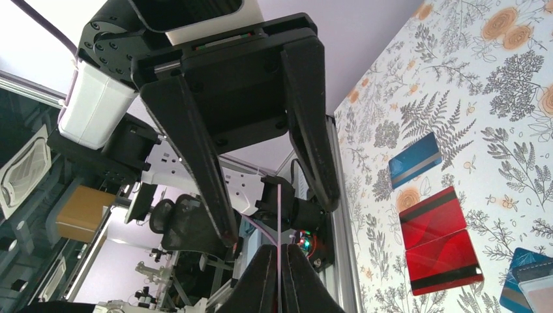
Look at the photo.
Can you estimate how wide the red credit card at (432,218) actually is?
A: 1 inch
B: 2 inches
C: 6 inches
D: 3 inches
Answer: B: 2 inches
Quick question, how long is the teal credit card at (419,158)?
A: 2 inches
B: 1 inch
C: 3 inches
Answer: C: 3 inches
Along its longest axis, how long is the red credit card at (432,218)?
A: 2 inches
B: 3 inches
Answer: B: 3 inches
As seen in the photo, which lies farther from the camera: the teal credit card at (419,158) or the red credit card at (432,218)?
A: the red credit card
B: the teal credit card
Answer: B: the teal credit card
